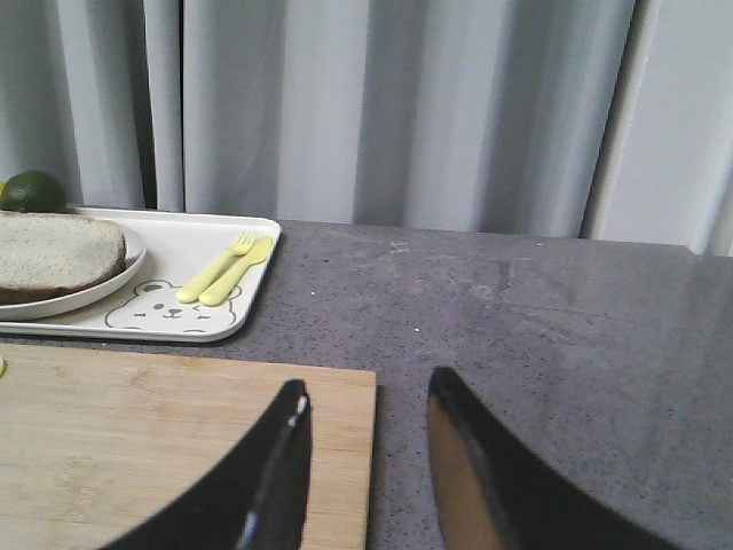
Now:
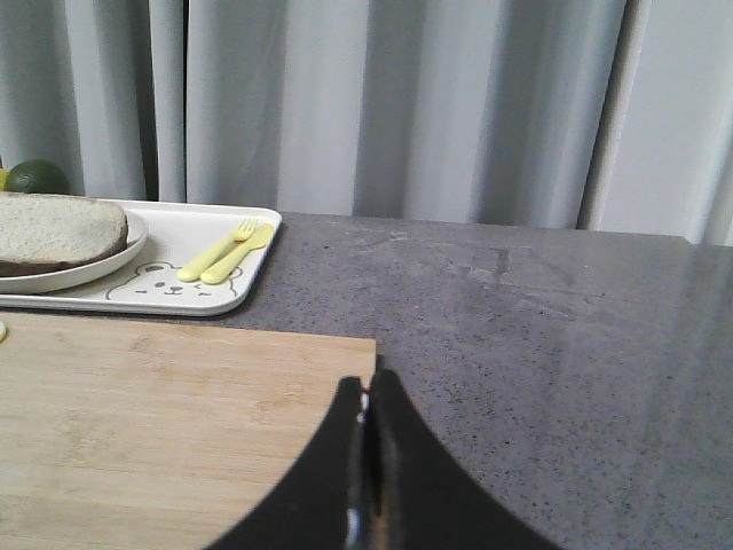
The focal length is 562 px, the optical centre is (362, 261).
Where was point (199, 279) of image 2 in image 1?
[198, 299]
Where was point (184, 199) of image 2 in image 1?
[183, 207]
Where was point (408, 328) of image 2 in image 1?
[408, 354]
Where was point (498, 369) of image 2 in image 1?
[499, 401]
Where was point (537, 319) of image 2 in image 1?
[538, 342]
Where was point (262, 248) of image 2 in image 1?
[262, 263]
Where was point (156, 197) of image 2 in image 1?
[154, 205]
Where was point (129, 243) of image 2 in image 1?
[128, 262]
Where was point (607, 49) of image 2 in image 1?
[614, 58]
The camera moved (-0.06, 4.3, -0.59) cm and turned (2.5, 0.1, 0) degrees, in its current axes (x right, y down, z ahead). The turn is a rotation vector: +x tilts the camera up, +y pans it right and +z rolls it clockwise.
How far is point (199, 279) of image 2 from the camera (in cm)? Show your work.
Same point in image 1: (198, 299)
Lens distortion: small
Without the rotation = (198, 299) rotated by (-2.5, -0.1, 0) degrees = (196, 324)
Shift in y = 324 - 279 = 45 px
Pixels from centre = 324 - 261 = 63 px
Depth = (focal length * move down - pixels from centre * move ahead) / shift = (562 * 4.3 - 63 * (-0.59)) / 45 = (2416.6 - (-37.17)) / 45 = 2453.77 / 45 = 54.5 cm
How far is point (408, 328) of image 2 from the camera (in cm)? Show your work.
Same point in image 1: (408, 354)
Lens distortion: small
Without the rotation = (408, 354) rotated by (-2.5, -0.1, 0) degrees = (407, 379)
Shift in y = 379 - 328 = 51 px
Pixels from centre = 379 - 261 = 118 px
Depth = (focal length * move down - pixels from centre * move ahead) / shift = (562 * 4.3 - 118 * (-0.59)) / 51 = (2416.6 - (-69.62)) / 51 = 2486.22 / 51 = 48.7 cm
